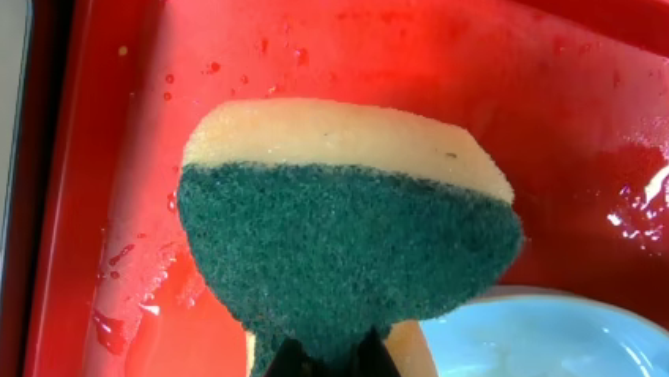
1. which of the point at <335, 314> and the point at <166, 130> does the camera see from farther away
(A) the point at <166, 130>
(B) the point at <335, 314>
(A)
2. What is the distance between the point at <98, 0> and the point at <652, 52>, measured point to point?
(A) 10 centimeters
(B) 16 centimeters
(B)
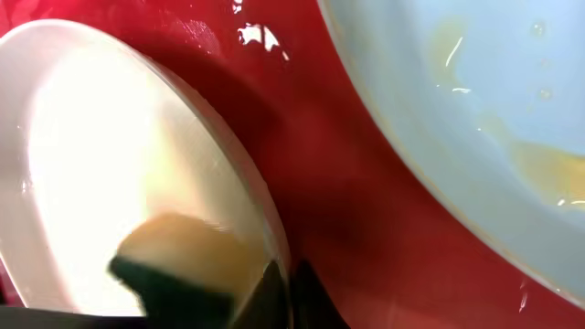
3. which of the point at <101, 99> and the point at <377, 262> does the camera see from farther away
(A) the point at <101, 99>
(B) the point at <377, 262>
(A)
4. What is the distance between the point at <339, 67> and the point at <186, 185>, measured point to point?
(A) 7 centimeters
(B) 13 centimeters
(A)
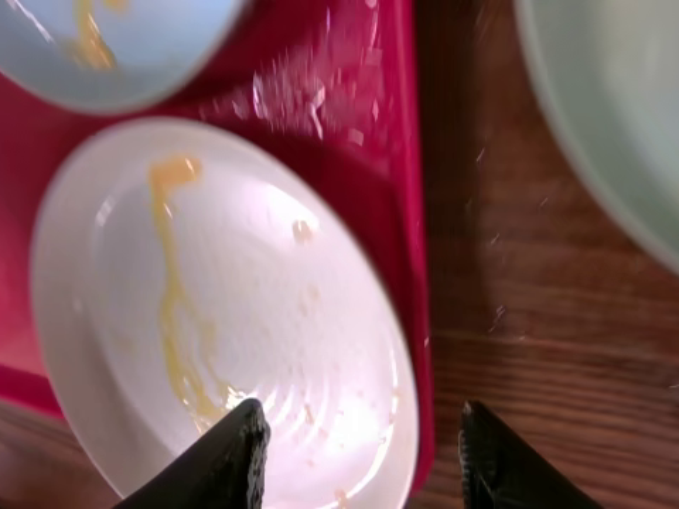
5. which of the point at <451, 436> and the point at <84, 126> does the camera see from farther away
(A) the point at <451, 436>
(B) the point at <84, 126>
(B)
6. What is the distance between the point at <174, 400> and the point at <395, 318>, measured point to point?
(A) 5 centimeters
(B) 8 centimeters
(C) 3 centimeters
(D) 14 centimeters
(D)
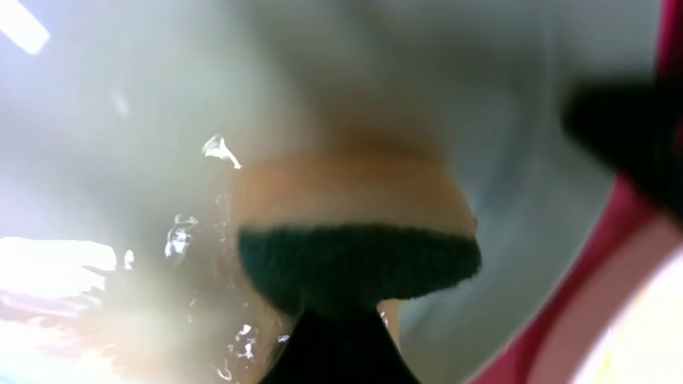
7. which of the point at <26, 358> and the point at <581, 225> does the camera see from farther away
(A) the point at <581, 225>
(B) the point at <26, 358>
(A)
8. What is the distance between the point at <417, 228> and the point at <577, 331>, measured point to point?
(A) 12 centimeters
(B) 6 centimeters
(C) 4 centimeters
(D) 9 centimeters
(A)
